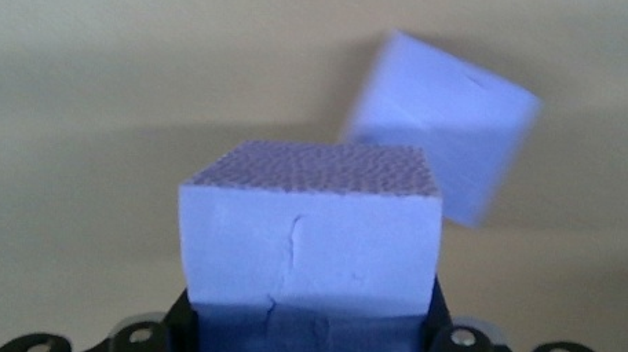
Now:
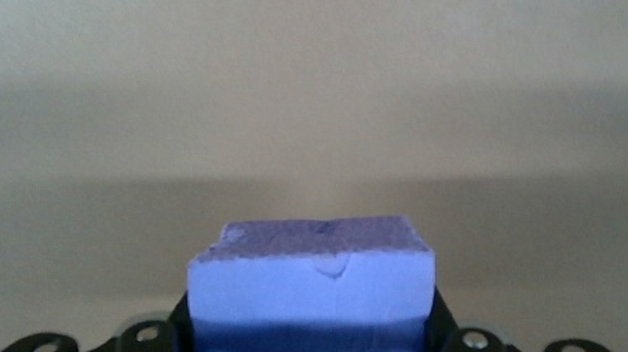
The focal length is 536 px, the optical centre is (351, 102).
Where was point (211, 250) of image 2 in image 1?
moved
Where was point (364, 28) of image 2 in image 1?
[571, 53]
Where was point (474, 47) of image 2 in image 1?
out of view
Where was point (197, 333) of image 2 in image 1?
on the gripper
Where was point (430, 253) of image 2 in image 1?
moved
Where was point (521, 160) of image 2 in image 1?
out of view
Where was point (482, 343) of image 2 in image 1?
on the gripper
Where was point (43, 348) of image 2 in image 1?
on the gripper
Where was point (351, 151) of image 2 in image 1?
[559, 183]
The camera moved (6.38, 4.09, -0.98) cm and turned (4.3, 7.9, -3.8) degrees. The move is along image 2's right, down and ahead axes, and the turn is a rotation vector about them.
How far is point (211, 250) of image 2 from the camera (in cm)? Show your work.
Same point in image 1: it moved, so can't triangulate
Depth ≈ 13.1 cm
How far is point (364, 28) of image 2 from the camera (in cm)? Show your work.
Same point in image 1: (571, 53)
Lens distortion: small
With the camera's turn undone = (571, 53) rotated by (-4.3, -7.9, 3.8) degrees = (490, 106)
Parallax in x = 490 - 364 = 126 px
Pixels from centre = 490 - 351 = 139 px
Depth = (focal length × move right - pixels from centre × move ahead) / parallax = (536 × 6.38 - 139 × (-0.98)) / 126 = (3419.68 - (-136.22)) / 126 = 3555.9 / 126 = 28.2 cm
